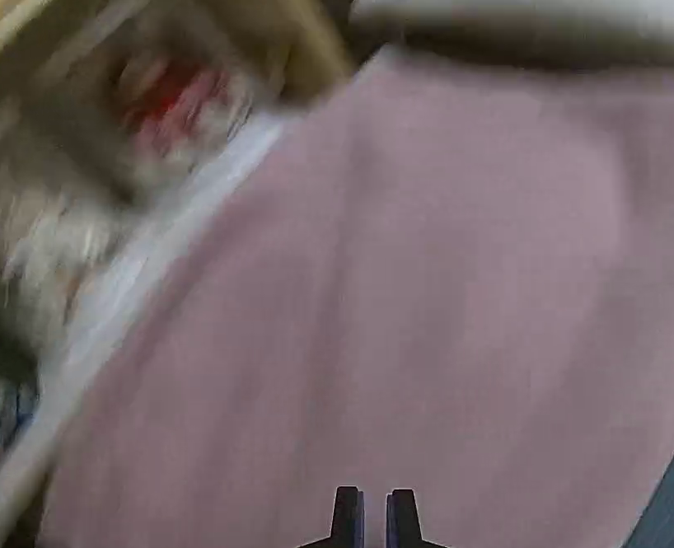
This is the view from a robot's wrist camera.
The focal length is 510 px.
Depth to the point at (334, 444), please. Answer in metres. Roughly is fine.
0.17

Depth to the point at (274, 1), please. Answer in metres. Roughly is fine.
0.39

Depth to the point at (232, 114), please. Answer in metres. Roughly is fine.
0.49

Depth to the point at (17, 432), please. Answer in metres. Roughly is fine.
0.42

Depth to the point at (521, 338), please. Answer in metres. Roughly is fine.
0.16

